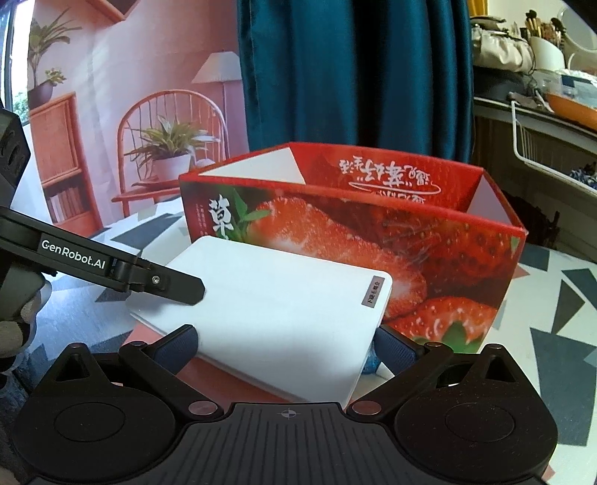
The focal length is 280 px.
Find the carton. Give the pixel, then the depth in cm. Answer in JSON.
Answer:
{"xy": [373, 239], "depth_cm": 18.1}

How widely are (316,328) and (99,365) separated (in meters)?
0.10

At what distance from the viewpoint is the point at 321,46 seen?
0.39 meters

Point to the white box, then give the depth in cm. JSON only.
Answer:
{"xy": [276, 310], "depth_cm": 15.6}

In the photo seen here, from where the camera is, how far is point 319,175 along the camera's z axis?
0.41 m

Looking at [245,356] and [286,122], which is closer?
[245,356]

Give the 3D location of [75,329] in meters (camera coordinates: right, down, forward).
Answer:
(-0.241, 0.079, 0.246)

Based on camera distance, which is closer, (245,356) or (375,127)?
(245,356)

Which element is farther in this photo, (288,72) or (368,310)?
(288,72)

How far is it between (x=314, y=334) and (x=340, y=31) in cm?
49.7

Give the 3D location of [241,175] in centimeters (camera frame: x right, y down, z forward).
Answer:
(-5.4, -10.5, 32.9)

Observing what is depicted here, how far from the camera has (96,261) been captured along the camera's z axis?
0.355ft

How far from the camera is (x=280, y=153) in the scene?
0.40 m

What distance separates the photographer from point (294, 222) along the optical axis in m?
0.21

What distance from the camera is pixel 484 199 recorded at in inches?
9.40

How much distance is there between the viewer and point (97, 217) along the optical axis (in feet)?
2.78

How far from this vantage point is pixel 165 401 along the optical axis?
0.193 feet

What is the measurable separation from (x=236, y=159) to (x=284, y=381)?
0.927 ft

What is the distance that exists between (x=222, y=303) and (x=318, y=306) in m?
0.06
